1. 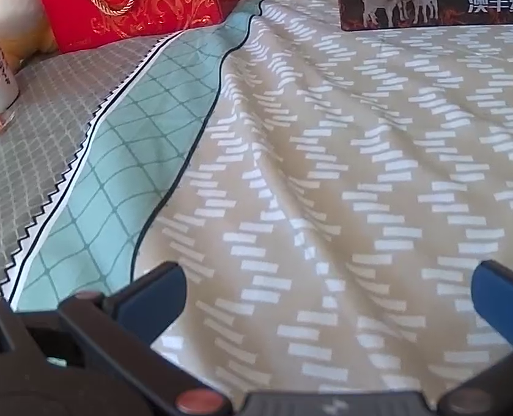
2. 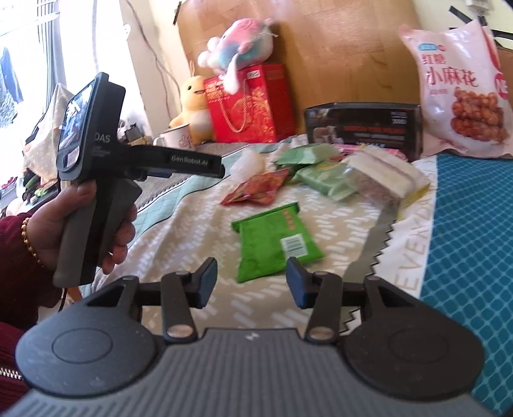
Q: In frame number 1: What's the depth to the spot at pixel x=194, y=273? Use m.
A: Somewhere near 0.191 m.
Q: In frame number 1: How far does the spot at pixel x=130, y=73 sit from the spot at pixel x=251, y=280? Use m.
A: ~0.246 m
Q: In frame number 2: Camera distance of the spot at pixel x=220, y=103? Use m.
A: Depth: 0.606 m.
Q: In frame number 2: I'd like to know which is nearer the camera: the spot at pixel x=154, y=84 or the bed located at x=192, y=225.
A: Going with the bed located at x=192, y=225.
